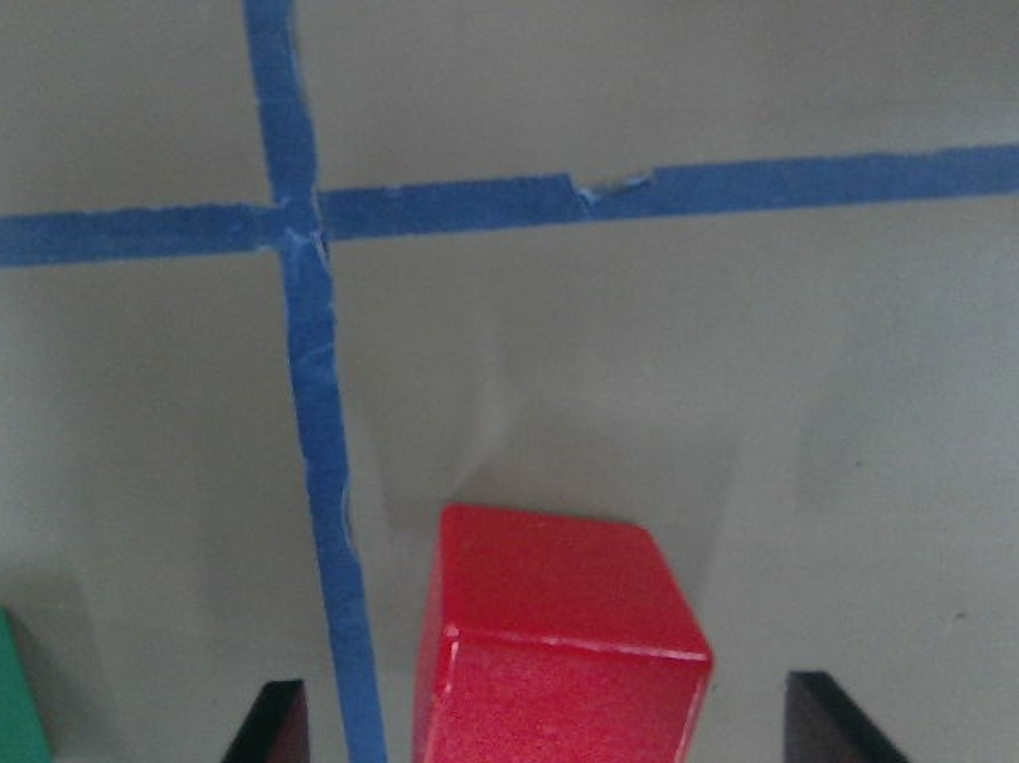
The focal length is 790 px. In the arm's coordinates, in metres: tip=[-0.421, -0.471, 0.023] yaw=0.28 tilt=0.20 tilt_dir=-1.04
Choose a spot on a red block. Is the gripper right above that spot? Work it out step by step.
Red block: pixel (566, 668)
Spot straight below the gripper: (539, 695)
Offset right in the image: about 0.002 m
Offset up in the image: about 0.018 m
Image right, in the arm's axes = (cos(yaw), sin(yaw)) = (cos(0.28), sin(0.28)) = (0.961, 0.276)
Image up, in the arm's axes = (-sin(yaw), cos(yaw)) = (-0.276, 0.961)
Move = offset right * image right + offset up * image up = 0.002 * (0.961, 0.276) + 0.018 * (-0.276, 0.961) = (-0.003, 0.018) m
New position = tip + move = (-0.421, -0.471) + (-0.003, 0.018) = (-0.424, -0.453) m
Length of the move = sqrt((-0.003)^2 + 0.018^2) = 0.018 m
Lined up (within 0.02 m)? 0.018 < 0.02, so yes
